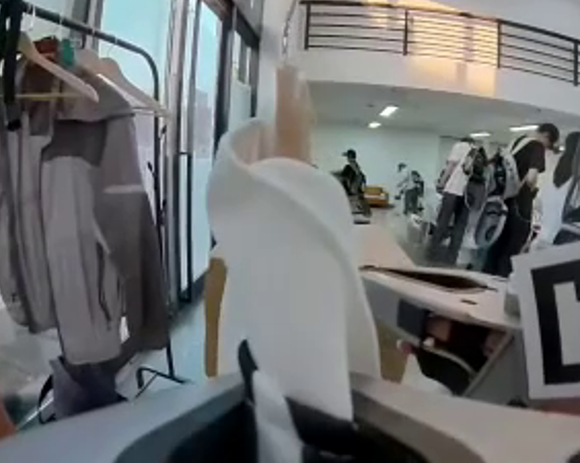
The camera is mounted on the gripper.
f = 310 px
Operator: what is distance of the spot at pixel (533, 50) to the camera
I need it in feet.
Robot: ~11.7 ft
Operator: What's the depth to the spot at pixel (340, 1)? I need it in feet.
Robot: ~13.3 ft
Operator: Which is the closer of the two, the spot at pixel (227, 3) or the spot at pixel (531, 40)?
Robot: the spot at pixel (227, 3)
